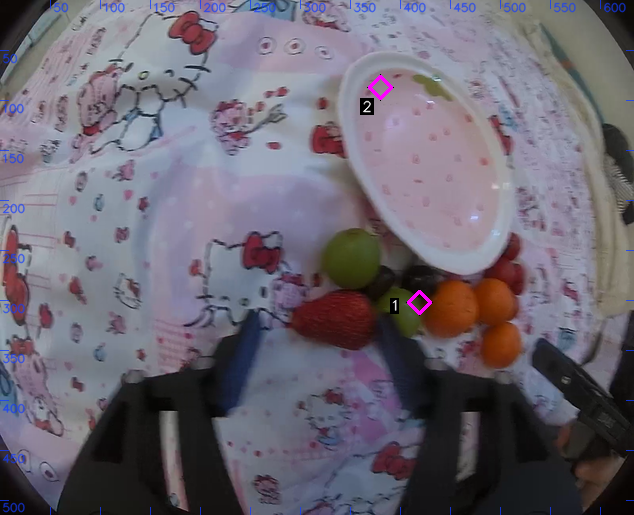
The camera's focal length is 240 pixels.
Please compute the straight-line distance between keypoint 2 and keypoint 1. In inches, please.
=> 6.7 inches
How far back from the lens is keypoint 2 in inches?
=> 6.4 inches
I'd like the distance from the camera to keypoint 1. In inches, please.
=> 5.8 inches
